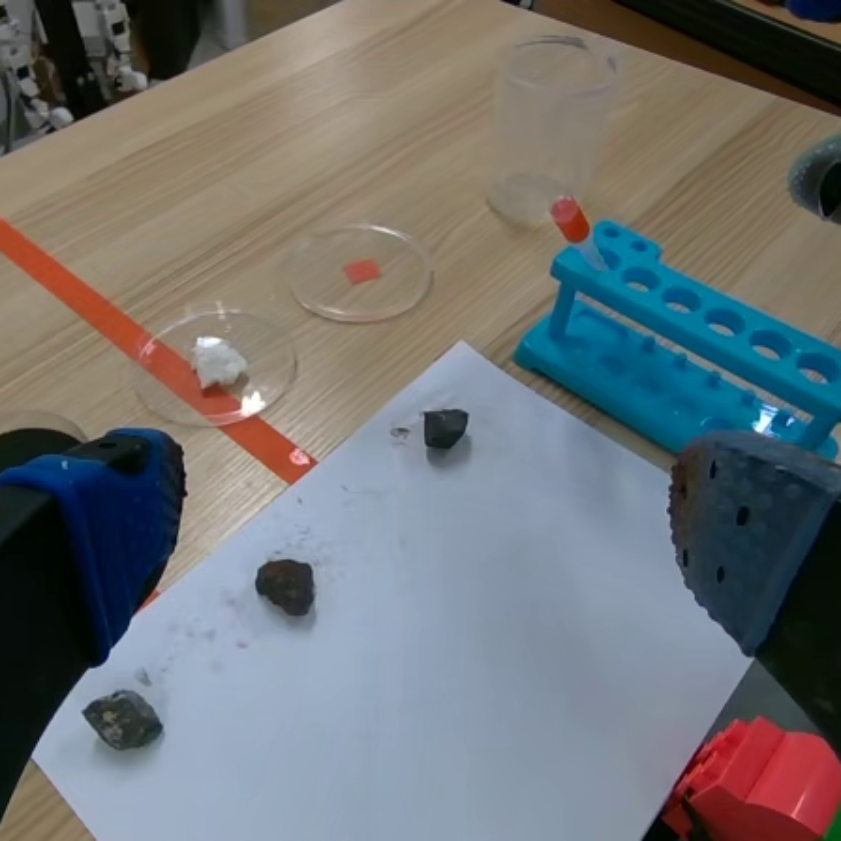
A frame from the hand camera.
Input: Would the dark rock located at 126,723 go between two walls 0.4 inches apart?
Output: Nope.
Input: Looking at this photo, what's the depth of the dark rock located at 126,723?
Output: 28.1 centimetres.
